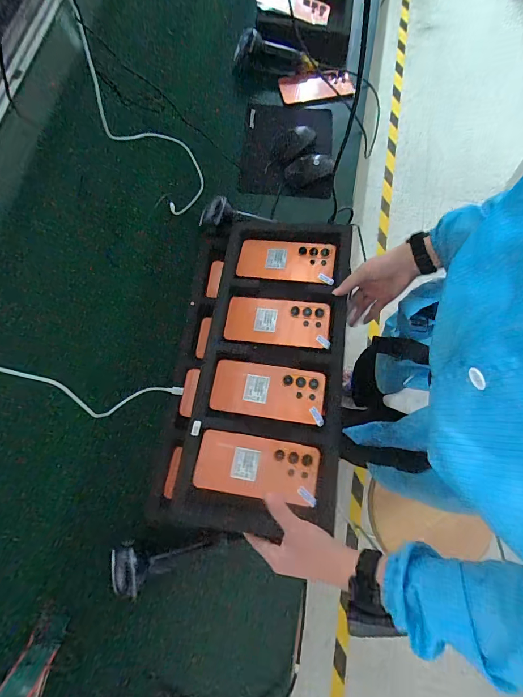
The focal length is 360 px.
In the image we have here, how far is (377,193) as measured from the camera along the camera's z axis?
1443mm

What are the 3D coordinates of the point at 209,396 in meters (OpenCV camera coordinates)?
(-0.074, 0.068, 0.557)

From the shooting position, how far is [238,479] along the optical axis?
0.523 m

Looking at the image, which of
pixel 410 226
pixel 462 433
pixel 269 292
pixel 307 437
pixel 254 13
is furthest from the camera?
pixel 410 226

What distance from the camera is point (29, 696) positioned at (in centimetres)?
53.9

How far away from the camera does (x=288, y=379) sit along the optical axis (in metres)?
0.554

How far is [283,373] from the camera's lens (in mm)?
556

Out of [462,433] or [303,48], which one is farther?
[303,48]

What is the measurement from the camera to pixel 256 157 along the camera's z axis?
0.703m

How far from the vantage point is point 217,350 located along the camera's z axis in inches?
22.78

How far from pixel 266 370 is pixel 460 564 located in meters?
0.335

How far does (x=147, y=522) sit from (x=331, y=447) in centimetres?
29.4

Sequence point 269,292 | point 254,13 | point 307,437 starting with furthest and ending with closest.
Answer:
point 254,13 > point 269,292 > point 307,437

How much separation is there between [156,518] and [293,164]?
681mm

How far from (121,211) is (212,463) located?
460mm

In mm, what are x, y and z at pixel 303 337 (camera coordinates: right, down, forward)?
(69, -21, 571)

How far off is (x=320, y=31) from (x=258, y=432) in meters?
0.865

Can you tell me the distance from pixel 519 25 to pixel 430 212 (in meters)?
1.228

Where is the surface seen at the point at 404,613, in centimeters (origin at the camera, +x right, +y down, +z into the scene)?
(15.0, 27.2, 38.9)

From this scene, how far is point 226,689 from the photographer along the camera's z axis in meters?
0.570

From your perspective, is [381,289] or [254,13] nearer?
[381,289]

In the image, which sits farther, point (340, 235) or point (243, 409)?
point (340, 235)

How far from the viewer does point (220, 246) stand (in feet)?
2.209
